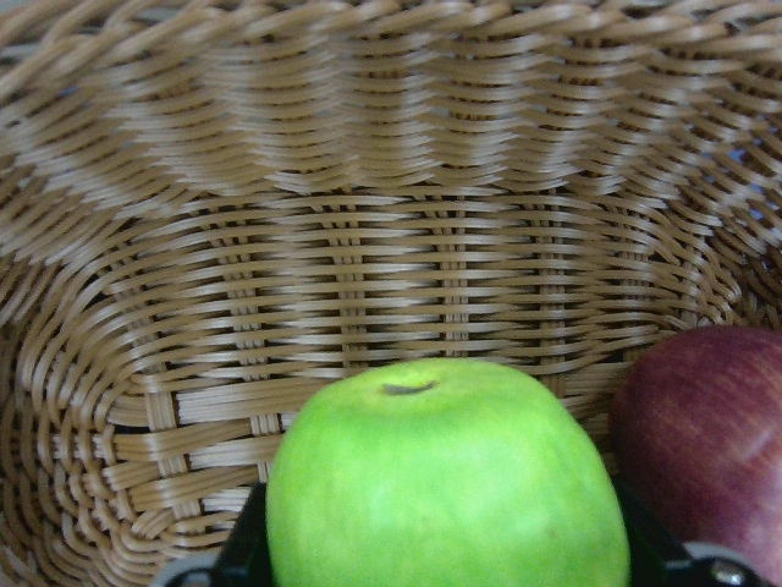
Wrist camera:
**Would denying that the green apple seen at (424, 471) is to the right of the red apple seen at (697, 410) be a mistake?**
No

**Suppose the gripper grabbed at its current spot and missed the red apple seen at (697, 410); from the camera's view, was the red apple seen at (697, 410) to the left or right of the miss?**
Right

